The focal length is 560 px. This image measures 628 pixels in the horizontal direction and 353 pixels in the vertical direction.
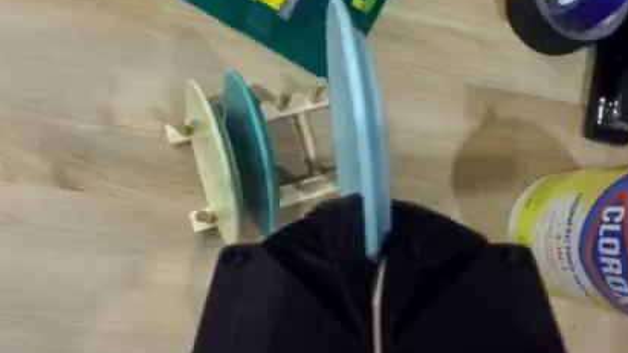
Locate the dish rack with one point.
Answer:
(277, 152)

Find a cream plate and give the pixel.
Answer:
(208,158)

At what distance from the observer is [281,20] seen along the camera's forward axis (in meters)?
0.457

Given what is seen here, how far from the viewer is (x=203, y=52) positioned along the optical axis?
452mm

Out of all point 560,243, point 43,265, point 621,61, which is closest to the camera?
point 560,243

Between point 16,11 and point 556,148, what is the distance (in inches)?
17.72

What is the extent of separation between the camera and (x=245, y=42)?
45.6 cm

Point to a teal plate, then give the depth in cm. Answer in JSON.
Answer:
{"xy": [246, 147], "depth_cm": 35.9}

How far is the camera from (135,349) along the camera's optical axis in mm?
432

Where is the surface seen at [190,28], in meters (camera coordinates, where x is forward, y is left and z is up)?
(0.452, 0.096, 0.117)

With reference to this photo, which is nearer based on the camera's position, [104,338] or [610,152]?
[104,338]

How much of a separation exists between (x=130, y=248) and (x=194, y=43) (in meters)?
0.165

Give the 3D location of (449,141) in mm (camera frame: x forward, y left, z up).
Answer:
(471, -117, 30)

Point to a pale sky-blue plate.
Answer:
[352,106]

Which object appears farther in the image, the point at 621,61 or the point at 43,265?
the point at 621,61

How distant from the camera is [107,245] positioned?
17.10 inches

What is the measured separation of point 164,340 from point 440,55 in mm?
320

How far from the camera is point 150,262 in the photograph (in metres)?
0.437

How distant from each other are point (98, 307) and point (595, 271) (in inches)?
13.82

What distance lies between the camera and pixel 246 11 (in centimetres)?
45.5

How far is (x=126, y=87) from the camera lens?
0.443 meters

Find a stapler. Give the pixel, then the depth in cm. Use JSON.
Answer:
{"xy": [625, 75], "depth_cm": 45.3}
